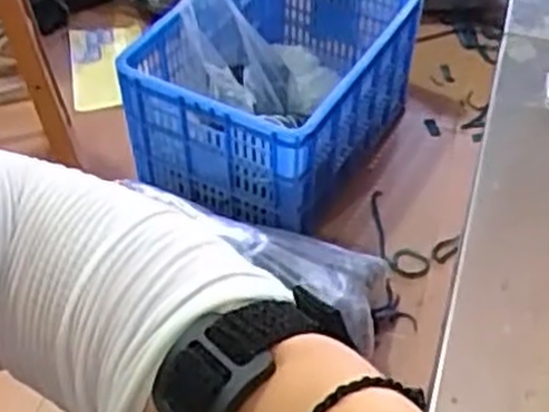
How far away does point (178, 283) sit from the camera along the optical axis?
27.2cm

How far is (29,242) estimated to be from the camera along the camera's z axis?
0.303 m

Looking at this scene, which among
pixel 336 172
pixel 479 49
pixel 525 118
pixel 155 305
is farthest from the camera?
pixel 479 49

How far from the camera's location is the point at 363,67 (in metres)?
1.448

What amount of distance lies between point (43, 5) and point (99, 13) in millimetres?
129

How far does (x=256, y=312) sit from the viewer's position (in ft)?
0.824

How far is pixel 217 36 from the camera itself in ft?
5.366

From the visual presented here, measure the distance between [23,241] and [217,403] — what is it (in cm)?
10.8

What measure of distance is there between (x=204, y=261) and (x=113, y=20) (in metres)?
1.825

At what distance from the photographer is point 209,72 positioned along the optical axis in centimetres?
152.3

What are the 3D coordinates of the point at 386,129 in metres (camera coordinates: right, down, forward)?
(0.231, -0.157, 1.749)

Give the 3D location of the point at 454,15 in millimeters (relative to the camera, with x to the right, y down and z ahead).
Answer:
(425, -450, 1991)

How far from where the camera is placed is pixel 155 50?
5.060 feet

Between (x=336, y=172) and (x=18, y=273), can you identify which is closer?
(x=18, y=273)

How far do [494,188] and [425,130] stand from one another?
131.6 cm

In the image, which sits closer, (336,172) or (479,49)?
(336,172)

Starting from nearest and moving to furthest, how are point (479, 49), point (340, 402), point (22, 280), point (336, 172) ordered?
1. point (340, 402)
2. point (22, 280)
3. point (336, 172)
4. point (479, 49)

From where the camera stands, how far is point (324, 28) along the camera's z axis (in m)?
1.833

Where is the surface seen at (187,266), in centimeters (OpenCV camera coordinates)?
(-2.8, 1.9, 27.6)

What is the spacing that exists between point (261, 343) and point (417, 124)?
1570 millimetres

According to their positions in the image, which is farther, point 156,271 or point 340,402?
point 156,271

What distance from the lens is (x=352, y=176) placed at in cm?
156.7

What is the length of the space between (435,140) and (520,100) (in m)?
1.251
